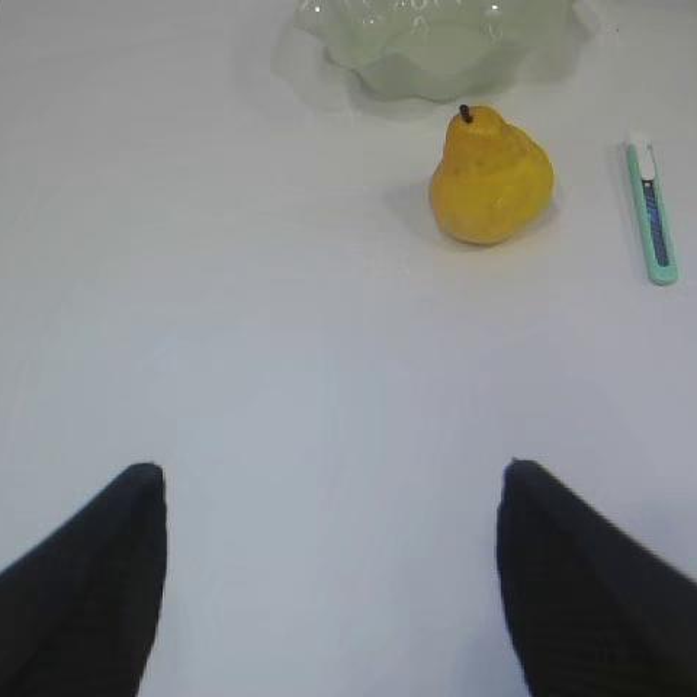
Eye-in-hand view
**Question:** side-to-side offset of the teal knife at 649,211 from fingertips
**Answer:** 203 mm right

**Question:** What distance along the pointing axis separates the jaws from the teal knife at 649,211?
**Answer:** 346 mm

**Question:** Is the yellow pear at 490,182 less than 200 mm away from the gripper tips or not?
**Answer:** No

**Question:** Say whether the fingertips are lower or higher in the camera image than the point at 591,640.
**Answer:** Higher

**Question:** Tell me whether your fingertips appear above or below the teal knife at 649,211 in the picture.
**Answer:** Below

